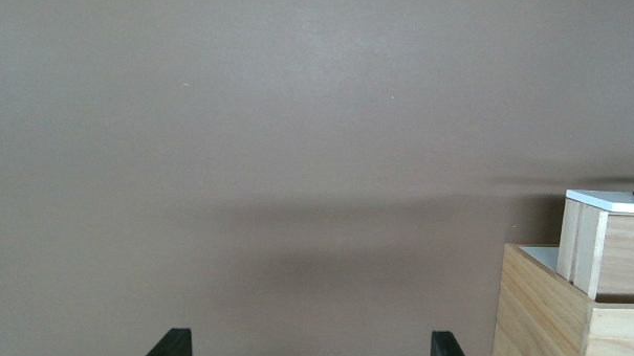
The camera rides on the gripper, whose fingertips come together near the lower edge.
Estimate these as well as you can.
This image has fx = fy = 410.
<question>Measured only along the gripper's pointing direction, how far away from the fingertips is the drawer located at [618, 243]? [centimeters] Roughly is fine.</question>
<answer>approx. 27 centimeters</answer>
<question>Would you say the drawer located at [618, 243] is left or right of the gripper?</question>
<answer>right</answer>
